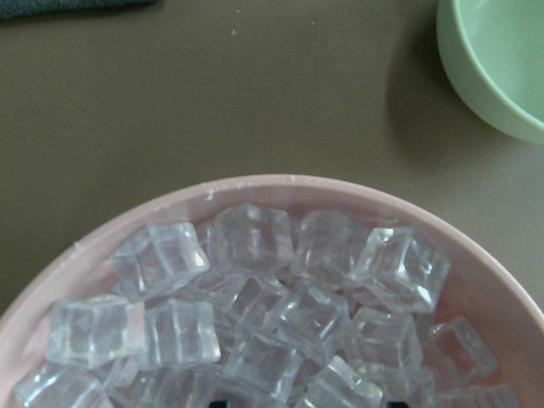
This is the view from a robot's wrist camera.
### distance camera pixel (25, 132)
Looks like 21.7 cm.

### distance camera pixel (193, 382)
Looks like 16.2 cm.

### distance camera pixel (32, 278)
Looks like 21.1 cm.

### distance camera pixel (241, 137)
Looks like 22.3 cm.

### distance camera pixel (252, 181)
Looks like 12.4 cm.

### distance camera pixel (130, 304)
Looks like 13.7 cm.

